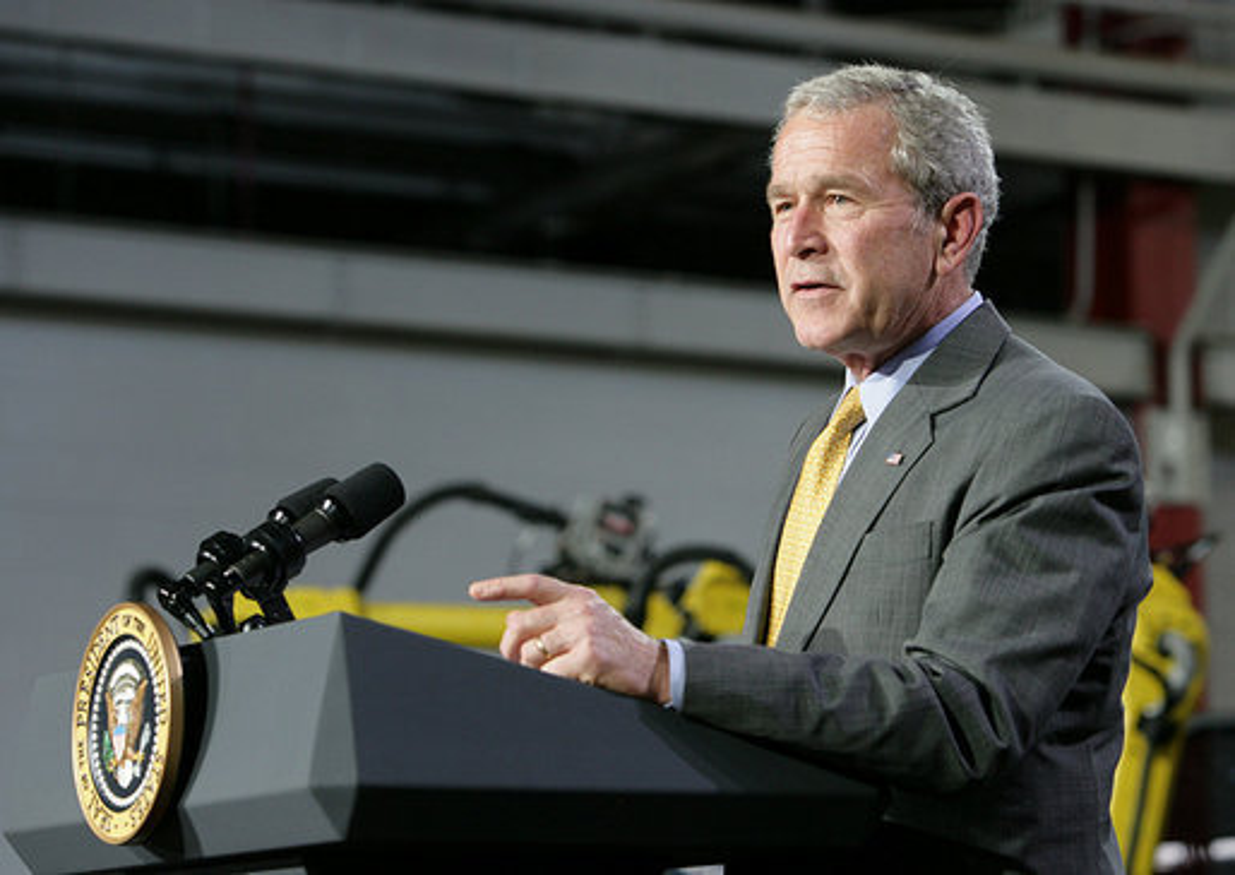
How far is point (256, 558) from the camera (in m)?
4.86
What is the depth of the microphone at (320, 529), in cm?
490.6
